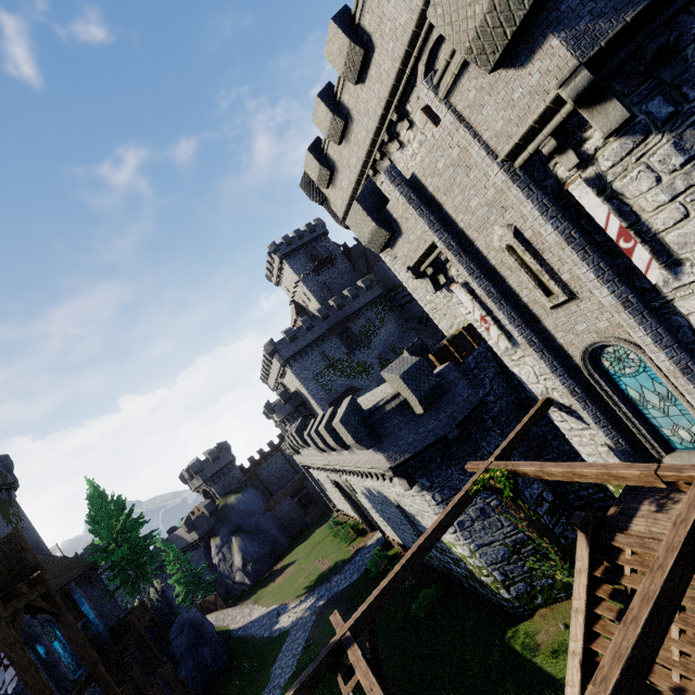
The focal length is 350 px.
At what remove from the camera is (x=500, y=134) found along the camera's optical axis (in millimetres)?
8031

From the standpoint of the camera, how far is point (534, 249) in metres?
9.40

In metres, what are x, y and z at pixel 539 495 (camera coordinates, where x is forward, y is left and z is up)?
(14.92, -8.23, -6.37)

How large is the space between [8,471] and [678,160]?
167 ft

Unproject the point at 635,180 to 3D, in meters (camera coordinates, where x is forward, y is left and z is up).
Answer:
(7.05, -5.85, 3.38)

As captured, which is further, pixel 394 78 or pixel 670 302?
pixel 394 78

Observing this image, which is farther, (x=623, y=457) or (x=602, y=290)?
(x=623, y=457)

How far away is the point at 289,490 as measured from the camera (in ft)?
168

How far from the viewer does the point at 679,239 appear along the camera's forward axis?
277 inches

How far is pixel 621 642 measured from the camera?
14.4ft

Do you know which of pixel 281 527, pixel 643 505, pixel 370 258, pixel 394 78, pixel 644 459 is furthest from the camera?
pixel 370 258

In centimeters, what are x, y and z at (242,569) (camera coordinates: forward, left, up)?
(4431, 1336, -2832)

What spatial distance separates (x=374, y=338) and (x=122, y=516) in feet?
121

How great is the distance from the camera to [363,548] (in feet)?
103

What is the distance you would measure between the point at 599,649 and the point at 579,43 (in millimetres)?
12812

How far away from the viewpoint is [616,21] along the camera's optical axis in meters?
6.12

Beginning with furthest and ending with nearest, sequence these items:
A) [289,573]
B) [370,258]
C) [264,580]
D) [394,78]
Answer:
[370,258] → [264,580] → [289,573] → [394,78]

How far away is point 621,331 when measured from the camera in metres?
8.91

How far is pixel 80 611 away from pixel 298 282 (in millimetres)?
46983

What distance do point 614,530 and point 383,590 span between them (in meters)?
6.26

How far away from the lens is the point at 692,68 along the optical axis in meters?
6.25

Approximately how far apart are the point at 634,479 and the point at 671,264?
15.0 ft

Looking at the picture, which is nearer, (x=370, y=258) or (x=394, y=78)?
(x=394, y=78)
